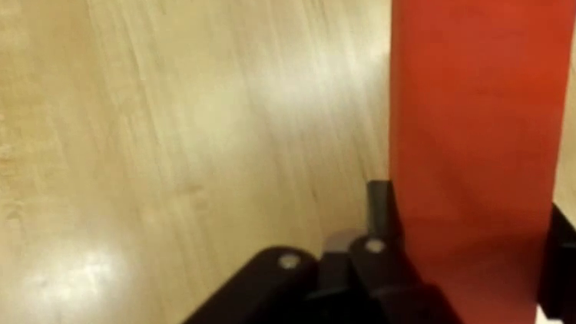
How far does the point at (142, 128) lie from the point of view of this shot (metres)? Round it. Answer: 0.23
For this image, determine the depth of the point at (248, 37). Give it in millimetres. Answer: 223
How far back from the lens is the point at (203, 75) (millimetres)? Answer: 226
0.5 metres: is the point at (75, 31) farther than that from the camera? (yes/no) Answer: No.
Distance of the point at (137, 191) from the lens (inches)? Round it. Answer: 9
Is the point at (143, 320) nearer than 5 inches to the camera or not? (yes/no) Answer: No.
